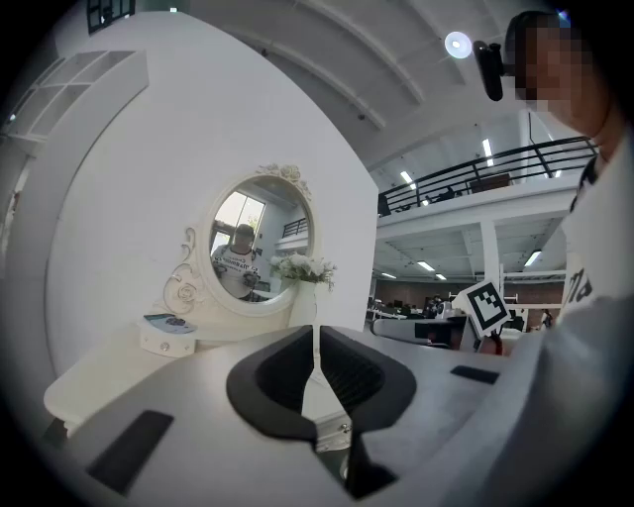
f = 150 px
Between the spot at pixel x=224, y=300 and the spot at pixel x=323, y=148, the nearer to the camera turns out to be the spot at pixel x=224, y=300.
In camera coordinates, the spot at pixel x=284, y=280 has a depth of 26.1 in.
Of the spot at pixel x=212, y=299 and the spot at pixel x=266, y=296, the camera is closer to the spot at pixel x=212, y=299.
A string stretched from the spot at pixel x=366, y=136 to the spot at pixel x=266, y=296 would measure 211.3 in.
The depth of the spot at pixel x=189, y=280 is 17.0 in.
